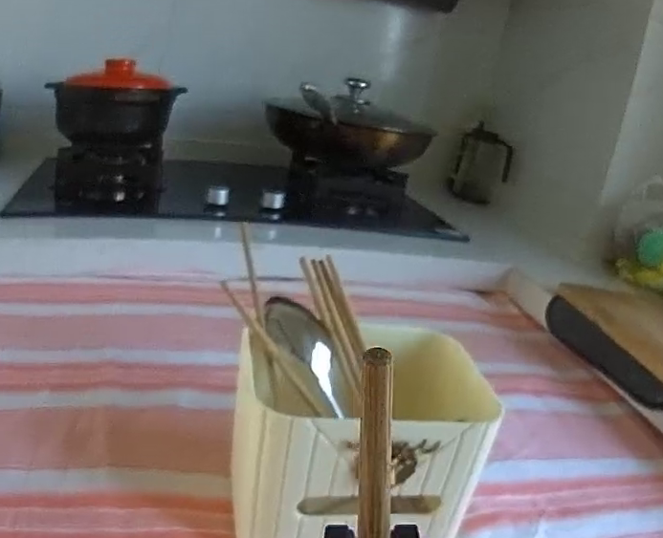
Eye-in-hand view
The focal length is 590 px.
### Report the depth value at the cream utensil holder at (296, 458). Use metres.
About 0.325 m.

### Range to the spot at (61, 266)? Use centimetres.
71.5 cm, roughly.

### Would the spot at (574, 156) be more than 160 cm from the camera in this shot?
No.

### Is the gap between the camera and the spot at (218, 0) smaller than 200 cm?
Yes.

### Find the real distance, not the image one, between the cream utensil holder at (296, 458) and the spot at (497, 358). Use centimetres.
Close to 45.0 cm.

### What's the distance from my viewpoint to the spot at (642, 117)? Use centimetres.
The spot at (642, 117) sits about 99.8 cm away.

